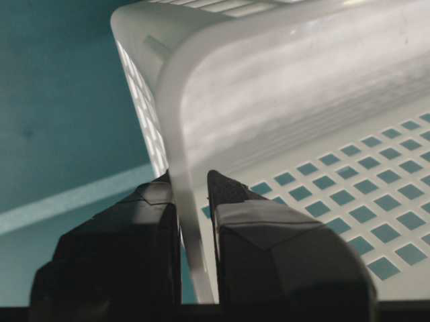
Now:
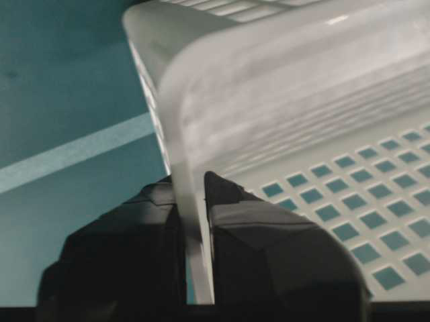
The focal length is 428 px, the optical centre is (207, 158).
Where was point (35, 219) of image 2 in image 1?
[35, 255]
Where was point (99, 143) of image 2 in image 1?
[97, 190]
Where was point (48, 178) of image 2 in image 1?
[50, 220]
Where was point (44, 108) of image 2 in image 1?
[51, 160]
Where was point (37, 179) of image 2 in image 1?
[40, 220]
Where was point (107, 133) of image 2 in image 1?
[105, 181]
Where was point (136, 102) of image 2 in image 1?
[132, 156]
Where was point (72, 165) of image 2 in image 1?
[72, 209]
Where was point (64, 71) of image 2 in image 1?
[71, 129]
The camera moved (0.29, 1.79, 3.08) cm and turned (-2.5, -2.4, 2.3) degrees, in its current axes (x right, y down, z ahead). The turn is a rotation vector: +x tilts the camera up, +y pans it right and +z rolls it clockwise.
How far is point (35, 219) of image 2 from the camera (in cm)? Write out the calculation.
Match in image 1: (35, 255)
Lens distortion: small
Corrected for the turn = (35, 255) rotated by (2.5, 2.4, -2.3) degrees = (60, 240)
Disparity in x = 60 - 35 = 25 px
Pixels from centre = 60 - 207 = -147 px
Depth = (focal length × move right - pixels from centre × move ahead) / disparity = (428 × 0.29 - (-147) × 3.08) / 25 = (124.12 - (-452.76)) / 25 = 576.88 / 25 = 23.1 cm
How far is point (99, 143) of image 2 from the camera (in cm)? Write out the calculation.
Match in image 1: (97, 190)
Lens distortion: small
Corrected for the turn = (97, 190) rotated by (2.5, 2.4, -2.3) degrees = (117, 175)
Disparity in y = 175 - 143 = 32 px
Pixels from centre = 175 - 158 = 17 px
Depth = (focal length × move down - pixels from centre × move ahead) / disparity = (428 × 1.79 - 17 × 3.08) / 32 = (766.12 - 52.36) / 32 = 713.76 / 32 = 22.3 cm
